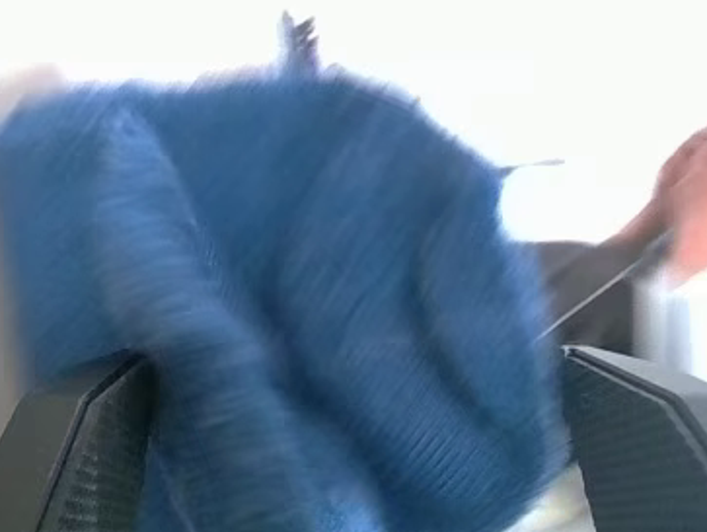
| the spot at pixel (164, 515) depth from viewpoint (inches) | 4 |
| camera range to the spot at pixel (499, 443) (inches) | 4 |
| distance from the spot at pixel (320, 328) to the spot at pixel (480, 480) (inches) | 1 |
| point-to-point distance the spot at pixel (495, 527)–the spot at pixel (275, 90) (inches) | 3 |
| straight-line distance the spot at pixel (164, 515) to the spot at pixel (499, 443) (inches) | 2 |
